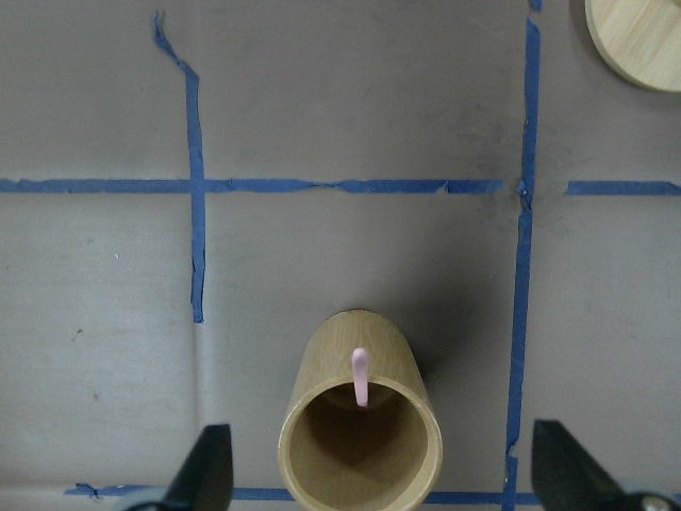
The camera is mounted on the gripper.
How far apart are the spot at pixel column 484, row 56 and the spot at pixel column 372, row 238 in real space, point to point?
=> About 14.9 centimeters.
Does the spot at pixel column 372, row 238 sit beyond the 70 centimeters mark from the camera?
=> No
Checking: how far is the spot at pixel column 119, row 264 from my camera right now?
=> Roughly 36.7 centimeters from the viewpoint.
